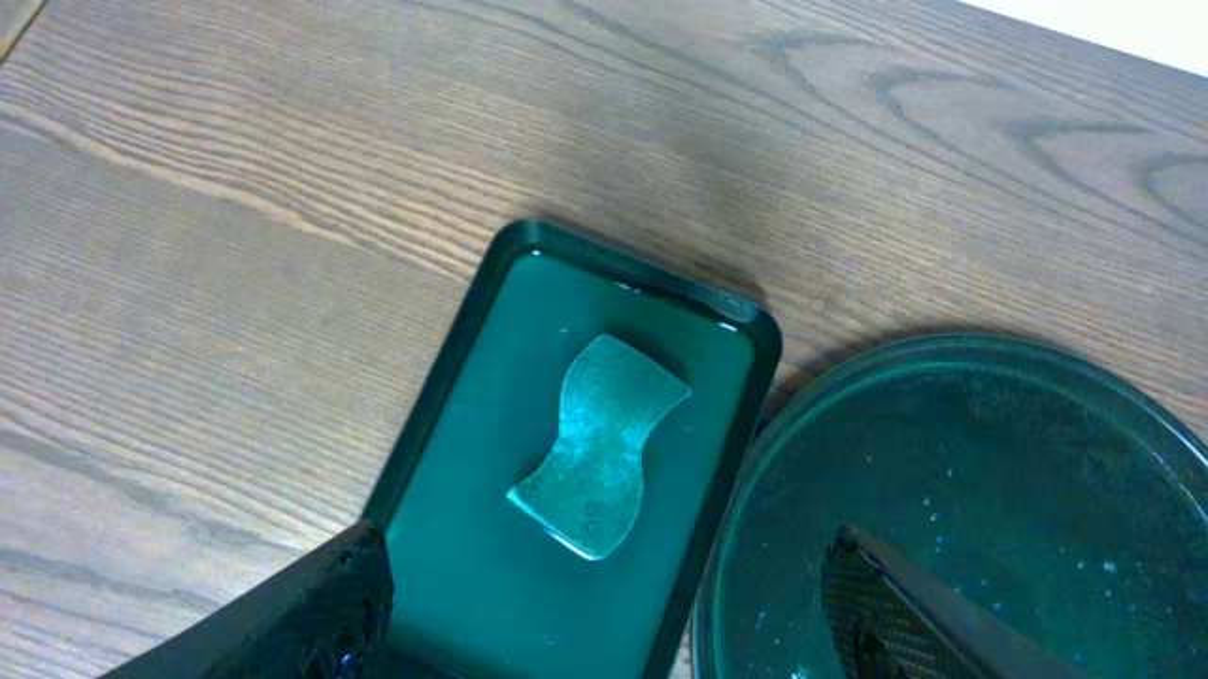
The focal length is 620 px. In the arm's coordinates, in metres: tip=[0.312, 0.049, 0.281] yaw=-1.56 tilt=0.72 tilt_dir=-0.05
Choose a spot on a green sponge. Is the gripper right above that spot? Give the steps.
Green sponge: at (580, 493)
Going straight down, the gripper lands at: (579, 519)
Gap right in the picture ≈ 0.000 m
Gap up in the picture ≈ 0.015 m
Picture right, in the arm's axes = (cos(yaw), sin(yaw)) = (cos(-1.56), sin(-1.56)) = (0.011, -1.000)
Picture up, in the arm's axes = (-sin(yaw), cos(yaw)) = (1.000, 0.011)
Move = gap right * picture right + gap up * picture up = 0.000 * (0.011, -1.000) + 0.015 * (1.000, 0.011) = (0.015, 0.000) m
Target = tip + move = (0.312, 0.049) + (0.015, 0.000) = (0.327, 0.049) m
Distance to move = sqrt(0.015^2 + 0.000^2) = 0.015 m
Lined up (within 0.02 m)? 0.015 < 0.02, so yes
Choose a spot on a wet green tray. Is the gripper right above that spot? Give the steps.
Wet green tray: at (514, 610)
Going straight down, the gripper lands at: (579, 519)
Gap right in the picture ≈ -0.038 m
Gap up in the picture ≈ -0.053 m
Picture right, in the arm's axes = (cos(yaw), sin(yaw)) = (cos(-1.56), sin(-1.56)) = (0.011, -1.000)
Picture up, in the arm's axes = (-sin(yaw), cos(yaw)) = (1.000, 0.011)
Move = gap right * picture right + gap up * picture up = -0.038 * (0.011, -1.000) + (-0.053) * (1.000, 0.011) = (-0.053, 0.037) m
Target = tip + move = (0.312, 0.049) + (-0.053, 0.037) = (0.259, 0.086) m
Distance to move = sqrt((-0.053)^2 + 0.037^2) = 0.065 m
Lined up (within 0.02 m)? 0.065 >= 0.02, so no
